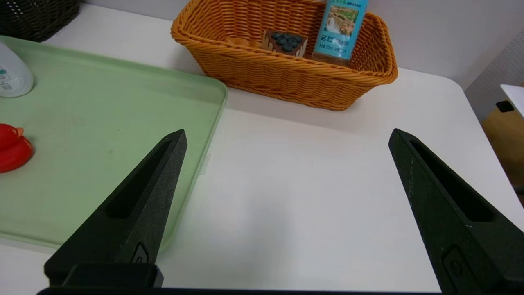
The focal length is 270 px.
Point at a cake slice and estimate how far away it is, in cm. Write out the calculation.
Pixel: (285, 42)
Edges: (262, 37), (306, 47)
Size in the image = sqrt((306 - 262)^2 + (47 - 37)^2) = 45 px
Actual size ≈ 6.9 cm
Depth = focal length * actual size / size in the image = 270 * 6.9 / 45 = 41.4 cm
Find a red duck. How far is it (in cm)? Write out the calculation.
Pixel: (12, 148)
Edges: (16, 127), (16, 168)
Size in the image = 168 - 127 = 41 px
Actual size ≈ 4.2 cm
Depth = focal length * actual size / size in the image = 270 * 4.2 / 41 = 27.7 cm
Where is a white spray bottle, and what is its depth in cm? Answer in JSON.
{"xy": [12, 75], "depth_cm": 32.0}
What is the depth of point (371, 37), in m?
0.42
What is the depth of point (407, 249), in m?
0.28
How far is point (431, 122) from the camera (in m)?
0.41
